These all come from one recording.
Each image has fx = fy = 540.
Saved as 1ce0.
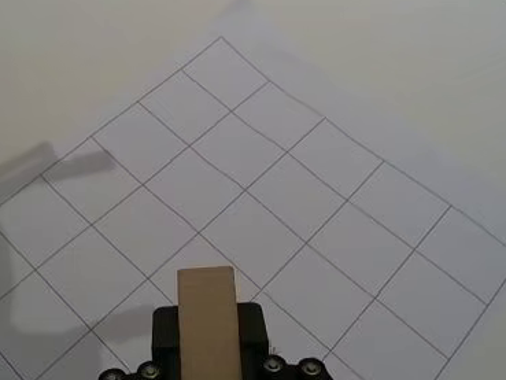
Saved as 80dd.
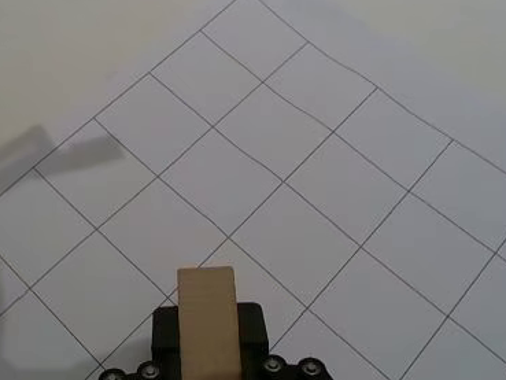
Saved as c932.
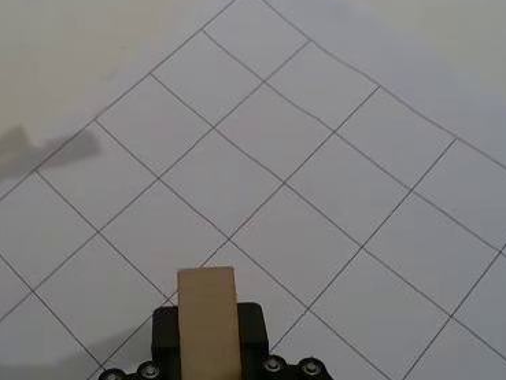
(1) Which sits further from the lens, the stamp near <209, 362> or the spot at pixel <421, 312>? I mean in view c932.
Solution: The spot at pixel <421, 312>
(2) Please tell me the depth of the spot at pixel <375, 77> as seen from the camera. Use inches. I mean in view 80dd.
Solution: Approximately 10.0 inches
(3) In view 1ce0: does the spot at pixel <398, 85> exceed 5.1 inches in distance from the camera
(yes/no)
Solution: Yes
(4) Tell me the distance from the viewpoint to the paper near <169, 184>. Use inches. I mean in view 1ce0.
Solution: Approximately 10.8 inches
